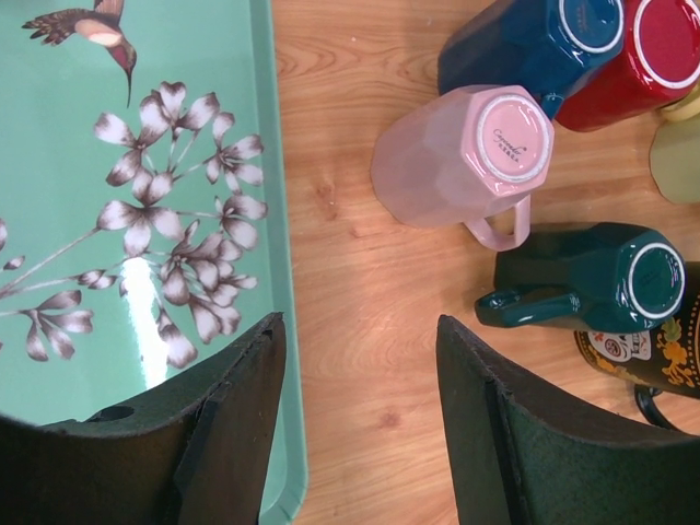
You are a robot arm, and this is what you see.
> Which edge of the image, right or left, should be trimmed inward to remove the pink mug at (463, 153) while keeping the teal mug at (592, 276)?
left
> Would the teal mug at (592, 276) have a smaller row number than the pink mug at (463, 153) in an image array where row 0 is the top?
no
> If the wrist camera were remounted upside down, on which side of the red mug at (646, 79) would the gripper show up in its photos, left or right?
right
> If the image were wrongly displayed as its mirror image, which way would one look from the pink mug at (463, 153) to find the teal mug at (592, 276), right or left?
left
